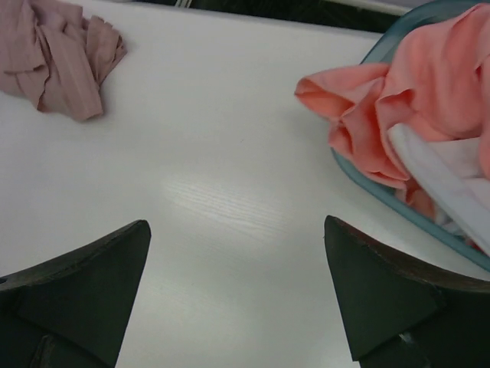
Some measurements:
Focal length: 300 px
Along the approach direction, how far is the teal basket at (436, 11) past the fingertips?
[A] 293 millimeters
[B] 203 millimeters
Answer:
A
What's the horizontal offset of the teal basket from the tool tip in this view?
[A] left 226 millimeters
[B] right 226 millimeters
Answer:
B
